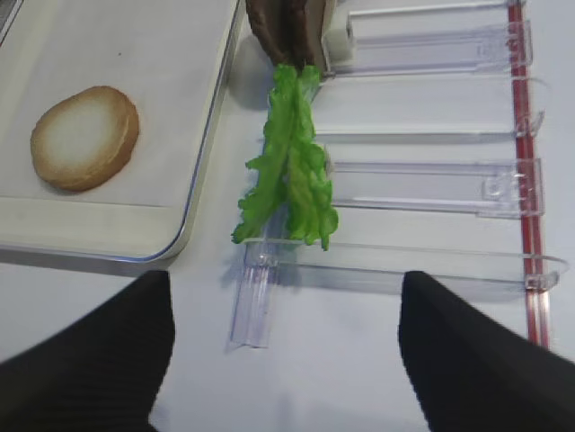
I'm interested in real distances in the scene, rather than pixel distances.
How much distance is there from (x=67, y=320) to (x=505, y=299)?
30.1cm

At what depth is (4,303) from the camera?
34.8 cm

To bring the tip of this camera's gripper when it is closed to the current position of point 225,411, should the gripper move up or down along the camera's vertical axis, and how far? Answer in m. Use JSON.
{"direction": "down", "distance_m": 0.106}

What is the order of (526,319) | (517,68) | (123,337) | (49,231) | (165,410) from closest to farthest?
(123,337), (526,319), (165,410), (517,68), (49,231)

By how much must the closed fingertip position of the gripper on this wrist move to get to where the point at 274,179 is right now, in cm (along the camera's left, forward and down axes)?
(0.8, 11.8, -3.8)

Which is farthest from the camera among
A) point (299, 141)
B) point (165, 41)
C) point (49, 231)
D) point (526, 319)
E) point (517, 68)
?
point (165, 41)

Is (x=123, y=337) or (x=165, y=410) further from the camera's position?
(x=165, y=410)

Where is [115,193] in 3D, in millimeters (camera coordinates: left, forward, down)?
(143, 360, -7)

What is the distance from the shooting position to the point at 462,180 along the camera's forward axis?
11.67 inches

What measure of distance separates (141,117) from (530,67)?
1.019ft

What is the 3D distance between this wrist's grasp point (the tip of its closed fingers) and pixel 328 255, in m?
0.179

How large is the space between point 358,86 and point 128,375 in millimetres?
299

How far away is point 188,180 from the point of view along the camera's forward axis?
0.349m

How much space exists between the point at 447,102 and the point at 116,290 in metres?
0.281

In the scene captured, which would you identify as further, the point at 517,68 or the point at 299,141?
the point at 517,68

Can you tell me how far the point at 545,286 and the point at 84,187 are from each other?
13.38 inches

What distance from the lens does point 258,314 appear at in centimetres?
29.5

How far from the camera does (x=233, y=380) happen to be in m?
0.283

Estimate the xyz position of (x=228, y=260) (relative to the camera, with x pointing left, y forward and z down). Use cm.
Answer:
(4.4, 31.6, 4.2)

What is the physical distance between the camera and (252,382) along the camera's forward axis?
27.9cm

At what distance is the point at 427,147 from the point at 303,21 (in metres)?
0.121

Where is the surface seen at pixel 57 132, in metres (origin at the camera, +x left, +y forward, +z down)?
(0.198, 0.377, -0.059)

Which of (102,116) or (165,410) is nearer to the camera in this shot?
(165,410)

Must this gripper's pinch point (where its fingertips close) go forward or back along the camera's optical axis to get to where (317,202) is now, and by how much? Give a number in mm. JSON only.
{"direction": "forward", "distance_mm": 112}

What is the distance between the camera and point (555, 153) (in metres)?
0.289

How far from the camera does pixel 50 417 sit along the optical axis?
0.062 m

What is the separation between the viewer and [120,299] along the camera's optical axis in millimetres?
99
